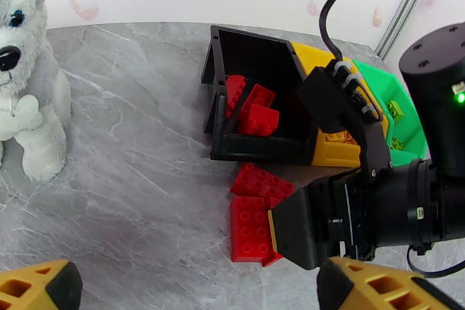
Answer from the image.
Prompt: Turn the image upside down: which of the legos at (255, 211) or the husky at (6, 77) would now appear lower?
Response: the husky

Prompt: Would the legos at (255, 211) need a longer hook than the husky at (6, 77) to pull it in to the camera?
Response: yes

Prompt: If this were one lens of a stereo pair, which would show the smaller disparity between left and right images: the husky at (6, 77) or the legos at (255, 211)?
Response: the legos

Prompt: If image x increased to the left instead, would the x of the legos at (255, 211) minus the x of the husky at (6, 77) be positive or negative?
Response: negative

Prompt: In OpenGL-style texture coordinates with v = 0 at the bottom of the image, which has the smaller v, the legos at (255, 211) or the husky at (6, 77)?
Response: the legos

